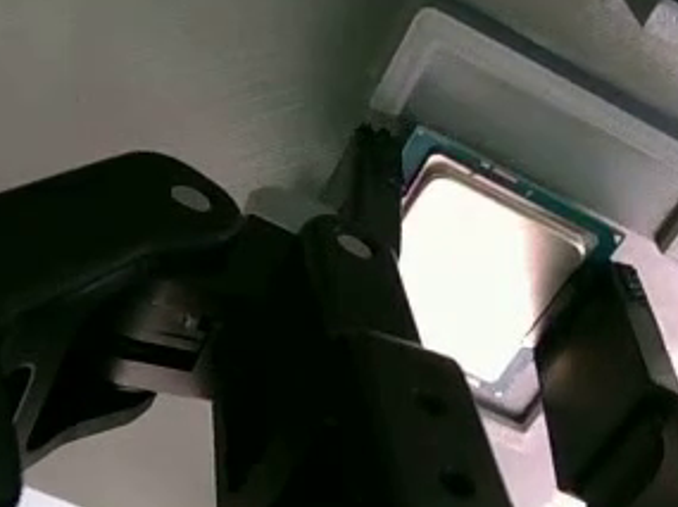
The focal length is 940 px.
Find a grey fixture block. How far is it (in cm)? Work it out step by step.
Position in the image: (462, 74)
Edge pixels: (536, 180), (588, 75)
Span in the image = √((588 − 536)² + (180 − 75)²) = 117 px
Real span ≈ 1.8 cm
Depth = focal length × real span ÷ span in the image = 940 × 1.8 ÷ 117 = 14.5 cm
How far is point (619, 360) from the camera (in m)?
0.14
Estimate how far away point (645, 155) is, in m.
0.15
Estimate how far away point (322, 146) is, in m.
0.16
